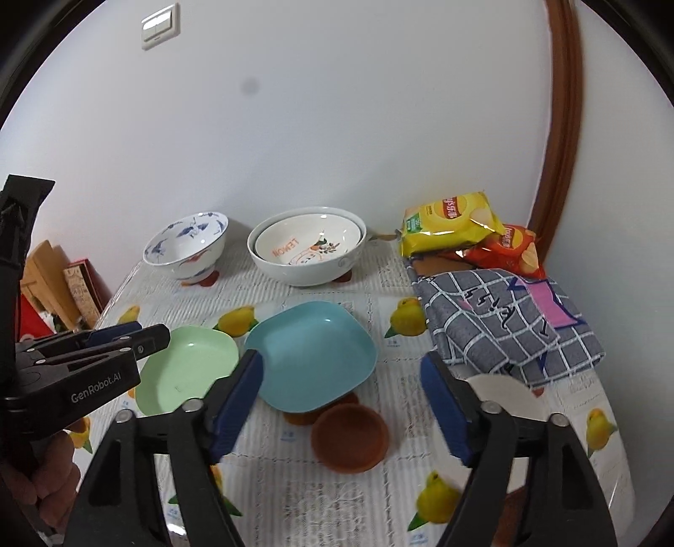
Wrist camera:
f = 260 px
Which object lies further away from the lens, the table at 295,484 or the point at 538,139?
the point at 538,139
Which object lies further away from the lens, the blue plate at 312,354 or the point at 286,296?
the point at 286,296
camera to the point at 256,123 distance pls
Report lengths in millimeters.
381 mm
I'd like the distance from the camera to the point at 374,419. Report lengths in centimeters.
22.3 cm
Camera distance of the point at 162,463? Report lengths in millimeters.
189 mm
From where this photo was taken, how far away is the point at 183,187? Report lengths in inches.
17.3 in
